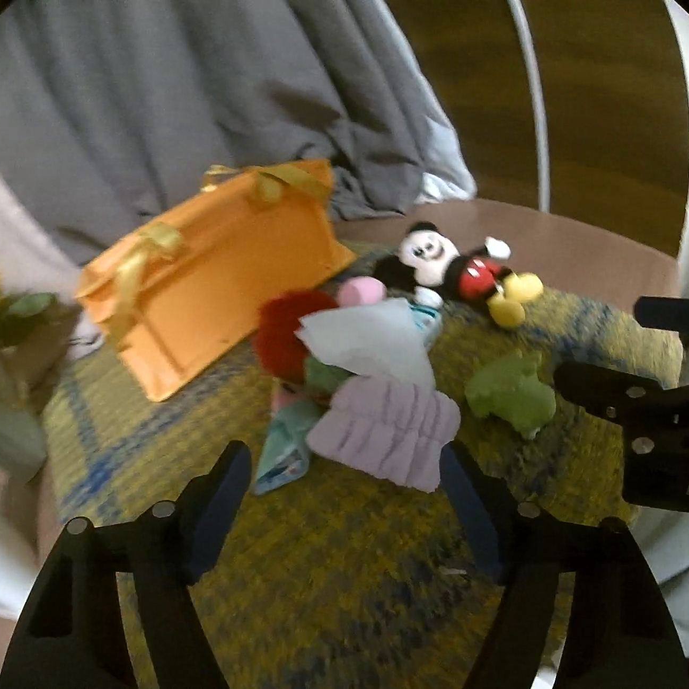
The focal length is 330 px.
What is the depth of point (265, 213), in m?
0.292
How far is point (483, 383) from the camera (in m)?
0.190
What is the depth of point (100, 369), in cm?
36.2
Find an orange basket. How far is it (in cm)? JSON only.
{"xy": [221, 281], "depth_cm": 29.6}
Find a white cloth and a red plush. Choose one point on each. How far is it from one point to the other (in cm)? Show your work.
White cloth: at (370, 339), depth ≈ 20.1 cm
Red plush: at (285, 329), depth ≈ 21.9 cm
Difference in the image plane ≈ 5.7 cm
Depth difference = 21.9 - 20.1 = 1.8 cm
Total distance = sqrt(difference in the image plane^2 + depth difference^2) = sqrt(5.7^2 + 1.8^2) = 6.0 cm
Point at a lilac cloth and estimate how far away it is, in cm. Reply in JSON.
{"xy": [391, 430], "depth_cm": 16.6}
